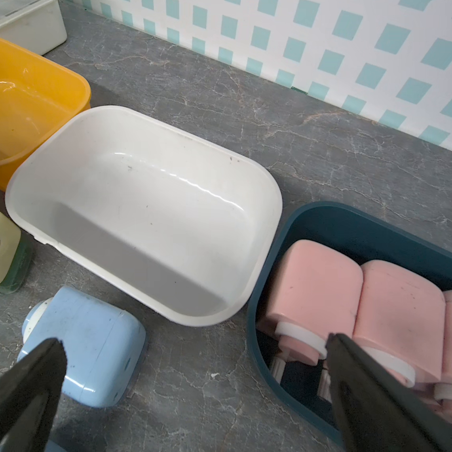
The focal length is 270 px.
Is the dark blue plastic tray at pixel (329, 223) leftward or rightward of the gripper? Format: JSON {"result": "right"}
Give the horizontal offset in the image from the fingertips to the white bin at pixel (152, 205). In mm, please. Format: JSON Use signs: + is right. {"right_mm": -50}
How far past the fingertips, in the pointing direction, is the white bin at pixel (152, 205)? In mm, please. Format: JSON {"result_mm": 220}
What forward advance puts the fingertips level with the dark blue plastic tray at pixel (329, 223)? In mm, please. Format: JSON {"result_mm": 165}
